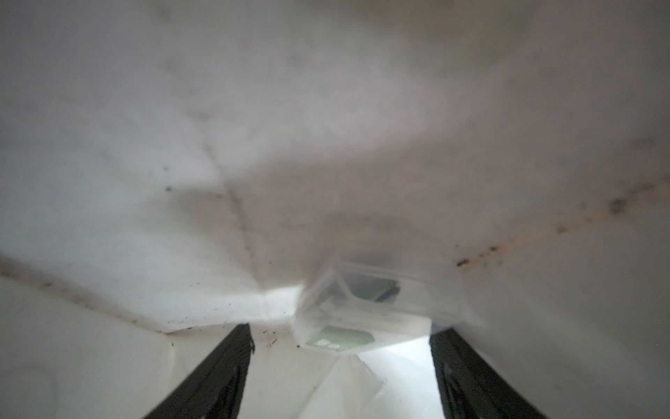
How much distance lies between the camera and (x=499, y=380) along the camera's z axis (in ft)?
0.219

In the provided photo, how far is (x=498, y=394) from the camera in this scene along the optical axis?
0.063 meters

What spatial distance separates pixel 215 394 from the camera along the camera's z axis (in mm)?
70

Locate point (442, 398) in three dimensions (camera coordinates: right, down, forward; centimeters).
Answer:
(4.2, 7.0, 9.2)

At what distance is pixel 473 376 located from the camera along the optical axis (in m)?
0.070

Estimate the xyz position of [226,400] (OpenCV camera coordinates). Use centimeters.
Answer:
(-3.7, 6.2, 8.0)

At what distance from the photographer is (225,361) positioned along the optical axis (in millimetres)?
77

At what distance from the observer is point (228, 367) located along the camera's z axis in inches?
3.05

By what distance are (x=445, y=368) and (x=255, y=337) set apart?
0.399ft

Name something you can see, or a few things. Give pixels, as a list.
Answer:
- clear case [365,311]

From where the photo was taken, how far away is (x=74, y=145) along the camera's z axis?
0.042 metres

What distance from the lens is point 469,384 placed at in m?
0.072
